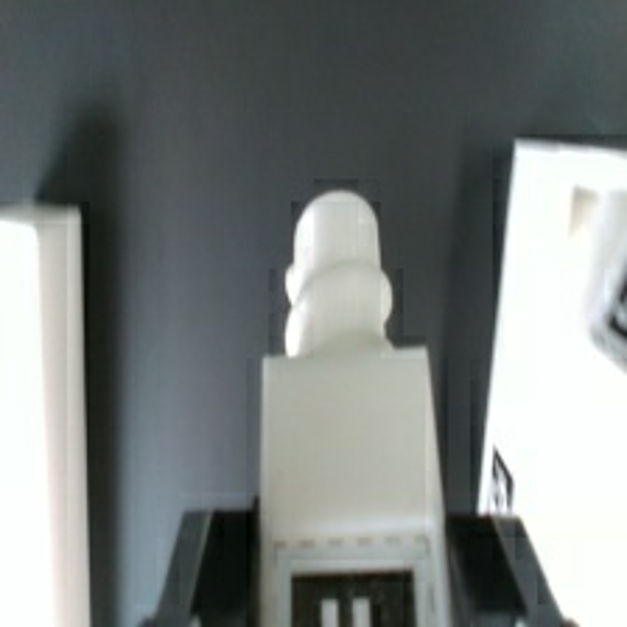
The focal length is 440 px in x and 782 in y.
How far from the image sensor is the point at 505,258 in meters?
0.181

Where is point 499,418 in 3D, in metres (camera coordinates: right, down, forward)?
(0.074, 0.025, 0.180)

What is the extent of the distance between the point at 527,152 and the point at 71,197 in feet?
0.586

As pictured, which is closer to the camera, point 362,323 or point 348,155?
point 362,323

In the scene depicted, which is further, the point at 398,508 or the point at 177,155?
the point at 177,155

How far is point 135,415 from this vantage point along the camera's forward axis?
7.49 inches

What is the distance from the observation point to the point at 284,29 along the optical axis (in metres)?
0.170

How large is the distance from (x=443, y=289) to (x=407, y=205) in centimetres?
2.5

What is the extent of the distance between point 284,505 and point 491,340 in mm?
135

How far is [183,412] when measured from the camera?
19.0 centimetres

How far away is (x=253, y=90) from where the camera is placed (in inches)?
6.79

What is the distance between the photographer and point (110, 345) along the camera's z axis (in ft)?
0.611

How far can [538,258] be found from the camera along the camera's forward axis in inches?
6.29

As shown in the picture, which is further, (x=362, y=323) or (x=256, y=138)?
(x=256, y=138)

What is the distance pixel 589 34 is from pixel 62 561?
0.238 m

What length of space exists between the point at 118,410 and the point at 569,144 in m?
0.195

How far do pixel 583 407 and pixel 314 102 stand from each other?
0.134 metres

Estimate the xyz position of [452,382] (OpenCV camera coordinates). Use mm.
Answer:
(57, 18, 189)

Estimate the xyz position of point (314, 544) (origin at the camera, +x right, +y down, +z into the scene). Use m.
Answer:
(-0.001, 0.022, 0.075)

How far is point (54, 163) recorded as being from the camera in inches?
6.93

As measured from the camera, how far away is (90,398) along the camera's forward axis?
0.620 ft
